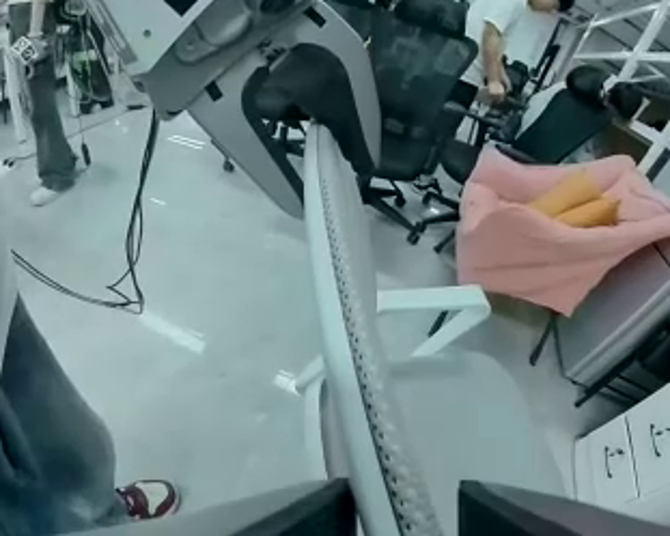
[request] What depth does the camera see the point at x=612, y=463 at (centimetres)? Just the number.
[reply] 67.8
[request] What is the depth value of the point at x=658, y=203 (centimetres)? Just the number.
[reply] 81.1
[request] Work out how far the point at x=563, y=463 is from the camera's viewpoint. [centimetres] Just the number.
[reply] 86.0
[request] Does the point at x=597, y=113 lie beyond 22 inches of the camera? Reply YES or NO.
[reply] YES
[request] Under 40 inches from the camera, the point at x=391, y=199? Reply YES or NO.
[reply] NO
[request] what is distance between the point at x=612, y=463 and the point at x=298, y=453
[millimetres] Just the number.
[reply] 1013
